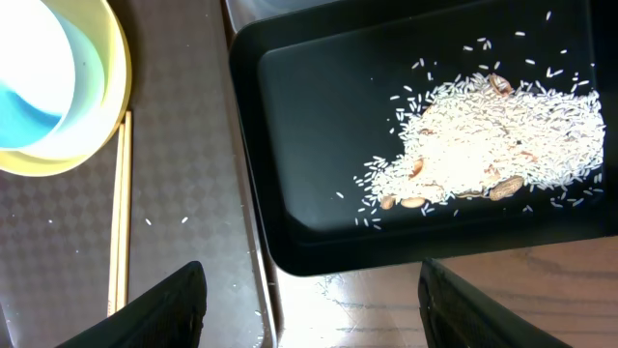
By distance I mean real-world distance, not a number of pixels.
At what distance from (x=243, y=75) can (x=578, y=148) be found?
26.1cm

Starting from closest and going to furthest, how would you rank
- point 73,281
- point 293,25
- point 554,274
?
point 293,25, point 554,274, point 73,281

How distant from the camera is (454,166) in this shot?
24.7cm

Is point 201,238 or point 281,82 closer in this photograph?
point 281,82

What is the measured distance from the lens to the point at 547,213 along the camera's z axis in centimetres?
24.5

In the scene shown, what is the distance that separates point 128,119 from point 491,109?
0.30 meters

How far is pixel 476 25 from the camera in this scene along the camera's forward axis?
0.761ft

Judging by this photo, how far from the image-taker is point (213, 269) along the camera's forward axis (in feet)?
0.93

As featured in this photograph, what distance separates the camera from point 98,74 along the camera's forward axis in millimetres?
255

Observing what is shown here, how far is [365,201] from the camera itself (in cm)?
26.1

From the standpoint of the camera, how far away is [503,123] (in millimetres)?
238

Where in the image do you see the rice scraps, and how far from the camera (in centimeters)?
(492, 127), 23.9 centimeters

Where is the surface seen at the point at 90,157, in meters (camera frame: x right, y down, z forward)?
(-0.197, -0.014, 0.283)

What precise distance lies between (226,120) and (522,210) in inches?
9.90

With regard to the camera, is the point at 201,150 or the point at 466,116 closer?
the point at 466,116

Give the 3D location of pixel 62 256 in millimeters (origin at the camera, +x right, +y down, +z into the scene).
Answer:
(-237, 82, 302)

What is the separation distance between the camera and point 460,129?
24.2cm

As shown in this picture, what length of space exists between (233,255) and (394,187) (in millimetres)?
153
